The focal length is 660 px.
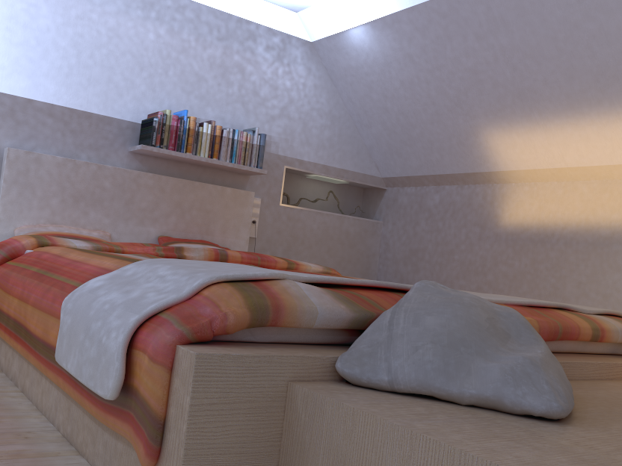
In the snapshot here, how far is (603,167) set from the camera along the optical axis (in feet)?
12.9

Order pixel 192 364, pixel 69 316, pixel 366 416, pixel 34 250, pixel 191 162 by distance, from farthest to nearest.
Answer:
pixel 191 162 > pixel 34 250 > pixel 69 316 > pixel 192 364 > pixel 366 416

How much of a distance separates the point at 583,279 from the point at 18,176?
336cm

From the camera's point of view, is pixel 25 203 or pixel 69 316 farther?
pixel 25 203

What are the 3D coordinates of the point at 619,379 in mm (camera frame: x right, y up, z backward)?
(931, -444, -2034)

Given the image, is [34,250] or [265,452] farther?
[34,250]

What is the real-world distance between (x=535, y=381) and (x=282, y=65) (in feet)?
13.0

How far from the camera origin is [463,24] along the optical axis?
3971 millimetres

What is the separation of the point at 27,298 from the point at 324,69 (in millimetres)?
3462

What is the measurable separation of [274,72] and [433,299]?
3551mm

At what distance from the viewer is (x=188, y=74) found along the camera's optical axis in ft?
14.6

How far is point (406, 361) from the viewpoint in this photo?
52.9 inches

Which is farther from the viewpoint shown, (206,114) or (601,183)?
(206,114)

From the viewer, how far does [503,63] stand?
3.95 meters

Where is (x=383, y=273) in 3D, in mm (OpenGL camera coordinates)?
(592, -331, -5415)

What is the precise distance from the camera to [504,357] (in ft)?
4.47

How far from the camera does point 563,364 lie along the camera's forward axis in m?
1.87

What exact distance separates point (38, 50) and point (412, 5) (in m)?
2.28

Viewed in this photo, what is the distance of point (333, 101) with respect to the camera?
5159 millimetres

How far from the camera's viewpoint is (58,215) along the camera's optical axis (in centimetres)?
388

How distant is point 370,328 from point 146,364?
493mm

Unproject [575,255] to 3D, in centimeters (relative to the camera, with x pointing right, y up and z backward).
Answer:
(160, -13, -406)

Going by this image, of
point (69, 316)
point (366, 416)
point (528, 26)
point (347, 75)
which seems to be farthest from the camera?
point (347, 75)
